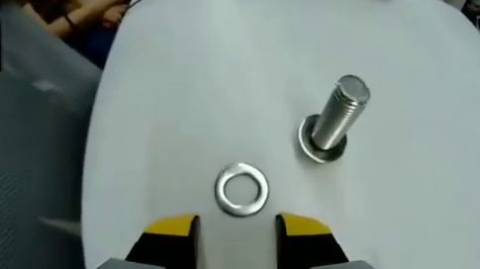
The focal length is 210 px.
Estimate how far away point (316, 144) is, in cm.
13.1
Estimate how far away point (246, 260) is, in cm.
11.0
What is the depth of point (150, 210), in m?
0.130
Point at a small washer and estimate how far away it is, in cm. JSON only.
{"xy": [237, 169], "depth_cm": 14.1}
